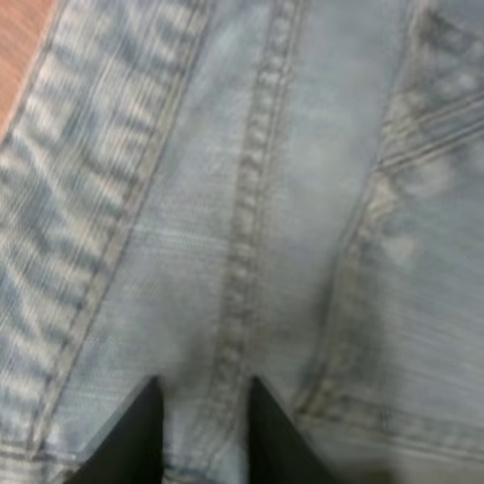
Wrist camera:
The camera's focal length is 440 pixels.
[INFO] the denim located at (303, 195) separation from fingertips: 3 in
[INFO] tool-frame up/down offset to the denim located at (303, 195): up 1 in
